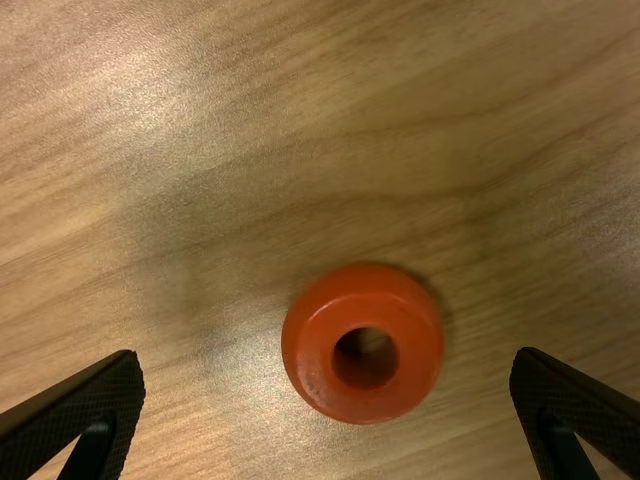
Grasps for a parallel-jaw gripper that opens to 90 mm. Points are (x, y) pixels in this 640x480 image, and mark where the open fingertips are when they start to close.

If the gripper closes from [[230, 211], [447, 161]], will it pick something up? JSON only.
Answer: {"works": false, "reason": "misses"}

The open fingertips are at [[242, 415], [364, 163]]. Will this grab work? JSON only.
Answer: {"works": false, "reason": "slips"}

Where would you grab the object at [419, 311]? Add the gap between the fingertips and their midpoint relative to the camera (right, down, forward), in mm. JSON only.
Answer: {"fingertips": [[248, 353], [473, 311]], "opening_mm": 65, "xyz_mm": [10, 27, 112]}

